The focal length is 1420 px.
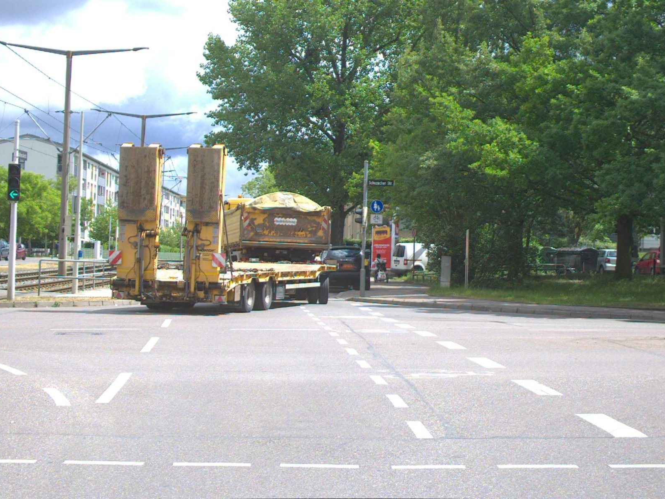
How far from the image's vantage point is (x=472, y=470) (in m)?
9.30

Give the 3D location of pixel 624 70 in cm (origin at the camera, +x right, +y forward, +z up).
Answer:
(856, 4164, 520)

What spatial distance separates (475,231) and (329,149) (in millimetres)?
32891

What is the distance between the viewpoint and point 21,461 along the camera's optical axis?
9.35 m

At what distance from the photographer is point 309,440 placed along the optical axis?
10501mm

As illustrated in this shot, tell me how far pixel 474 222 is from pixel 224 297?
66.6ft

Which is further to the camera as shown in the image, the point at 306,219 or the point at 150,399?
the point at 306,219

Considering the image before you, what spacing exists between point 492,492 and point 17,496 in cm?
274

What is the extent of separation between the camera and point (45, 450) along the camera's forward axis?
9.73m

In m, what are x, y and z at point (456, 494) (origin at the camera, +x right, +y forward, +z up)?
(0.74, 8.41, -1.44)

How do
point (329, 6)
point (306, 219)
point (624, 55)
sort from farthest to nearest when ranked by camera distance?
point (329, 6), point (306, 219), point (624, 55)

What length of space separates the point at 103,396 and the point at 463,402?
3.31m

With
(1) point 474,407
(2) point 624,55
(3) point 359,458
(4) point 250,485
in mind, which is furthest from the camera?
(2) point 624,55

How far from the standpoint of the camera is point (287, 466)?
9413 mm

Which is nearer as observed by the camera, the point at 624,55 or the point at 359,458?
the point at 359,458

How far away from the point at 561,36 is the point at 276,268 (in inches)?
547

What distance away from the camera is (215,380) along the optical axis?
14.8 meters

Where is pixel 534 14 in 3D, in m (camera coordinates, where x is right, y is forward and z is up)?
(6.80, 47.98, 7.87)

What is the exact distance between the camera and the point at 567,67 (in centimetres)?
4333

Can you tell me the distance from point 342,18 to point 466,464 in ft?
233

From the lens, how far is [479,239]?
45689 millimetres

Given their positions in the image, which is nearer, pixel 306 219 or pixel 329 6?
pixel 306 219

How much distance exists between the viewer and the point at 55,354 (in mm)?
17928
